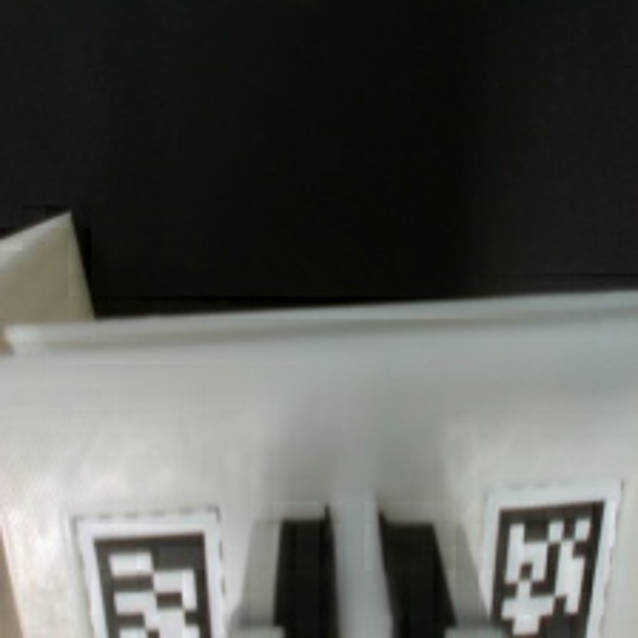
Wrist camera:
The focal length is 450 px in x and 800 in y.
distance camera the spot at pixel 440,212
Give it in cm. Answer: 13.5 cm
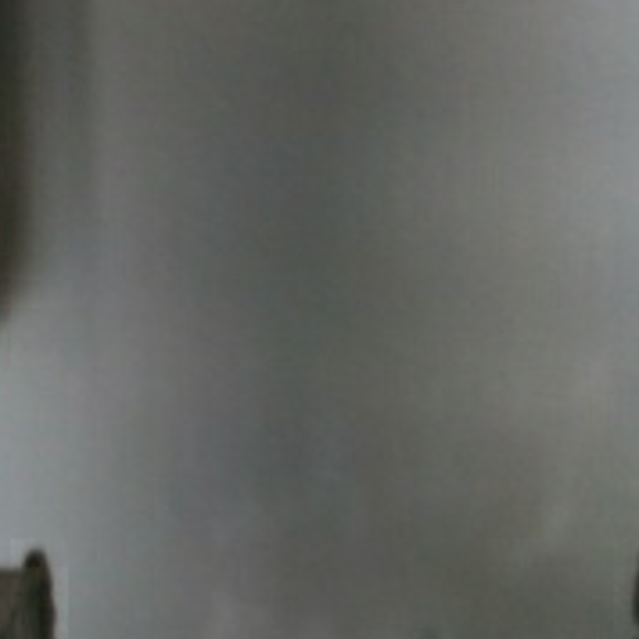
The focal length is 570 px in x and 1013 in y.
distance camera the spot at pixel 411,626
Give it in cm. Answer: 18.4 cm
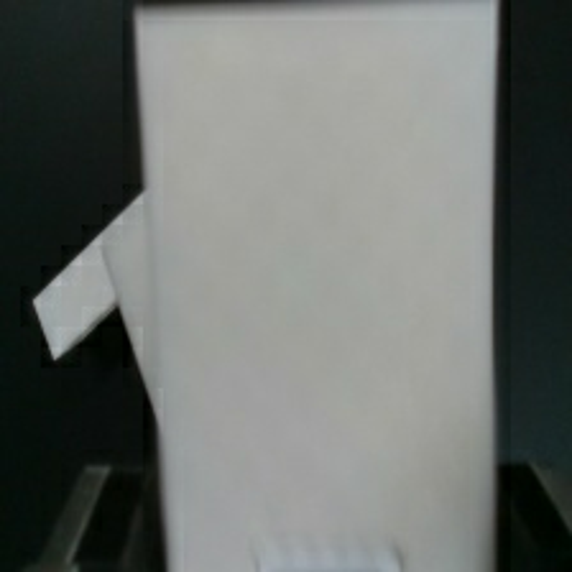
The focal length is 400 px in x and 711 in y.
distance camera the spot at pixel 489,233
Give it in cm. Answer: 24.1 cm
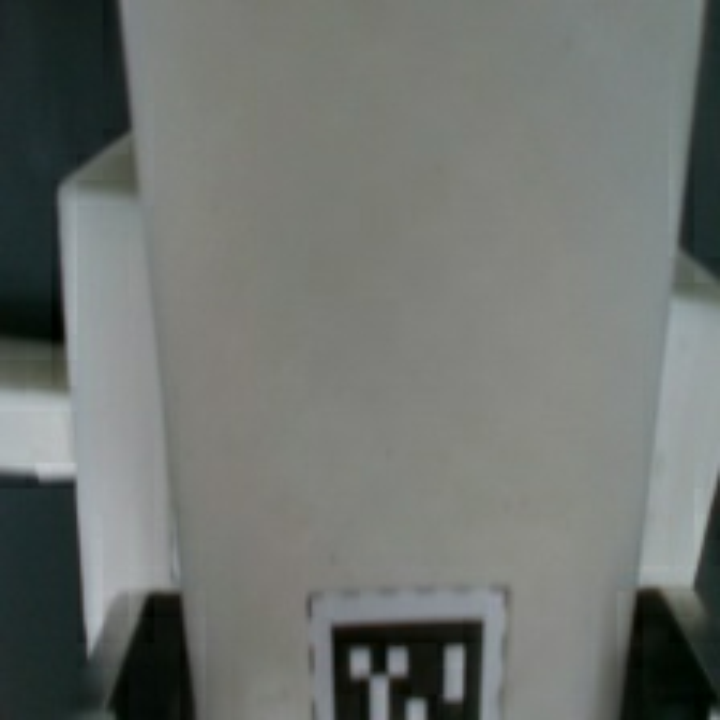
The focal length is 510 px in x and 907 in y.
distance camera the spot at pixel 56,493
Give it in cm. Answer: 24.2 cm
